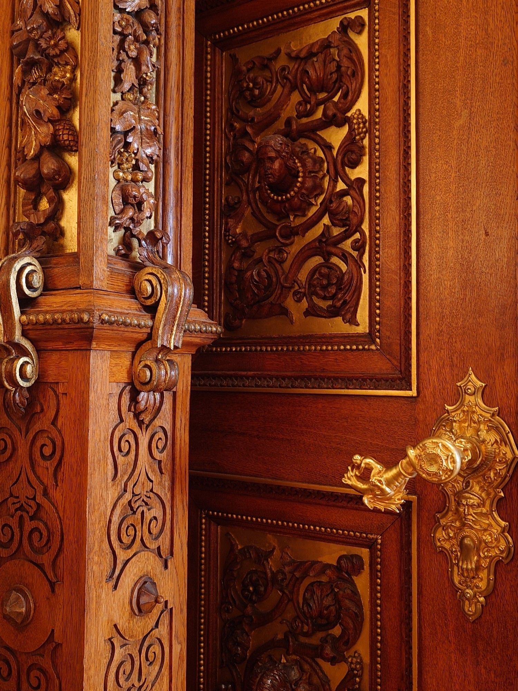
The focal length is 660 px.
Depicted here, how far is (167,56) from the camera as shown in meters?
0.82

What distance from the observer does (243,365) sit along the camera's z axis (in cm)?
104

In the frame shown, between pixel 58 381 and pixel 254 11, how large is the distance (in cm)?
69

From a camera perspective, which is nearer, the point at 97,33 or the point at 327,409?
the point at 97,33

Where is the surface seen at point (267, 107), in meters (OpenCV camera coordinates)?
(0.01, -0.38, 1.04)

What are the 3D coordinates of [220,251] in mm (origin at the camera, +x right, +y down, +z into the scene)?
(-65, -156, 1093)

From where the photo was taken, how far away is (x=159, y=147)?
2.63ft

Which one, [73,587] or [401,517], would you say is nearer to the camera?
[73,587]

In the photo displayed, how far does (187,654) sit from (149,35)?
3.09 feet

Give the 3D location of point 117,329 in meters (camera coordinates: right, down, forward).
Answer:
(-0.15, -0.02, 0.70)

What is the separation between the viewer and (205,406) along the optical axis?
1102mm

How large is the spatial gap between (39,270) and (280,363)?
1.35 ft

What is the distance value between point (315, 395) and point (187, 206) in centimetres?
33

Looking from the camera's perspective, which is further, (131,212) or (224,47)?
(224,47)

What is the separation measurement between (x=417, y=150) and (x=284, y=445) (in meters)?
0.46

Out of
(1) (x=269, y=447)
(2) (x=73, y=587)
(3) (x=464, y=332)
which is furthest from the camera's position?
(1) (x=269, y=447)

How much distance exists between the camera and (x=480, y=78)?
2.70ft

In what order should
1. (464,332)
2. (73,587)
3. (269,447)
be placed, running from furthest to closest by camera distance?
(269,447) > (464,332) > (73,587)

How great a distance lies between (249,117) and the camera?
1054mm

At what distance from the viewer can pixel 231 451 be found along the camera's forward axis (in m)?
1.06

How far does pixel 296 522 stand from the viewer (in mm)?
984

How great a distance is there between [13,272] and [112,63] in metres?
0.27

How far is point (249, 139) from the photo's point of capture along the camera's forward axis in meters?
1.06
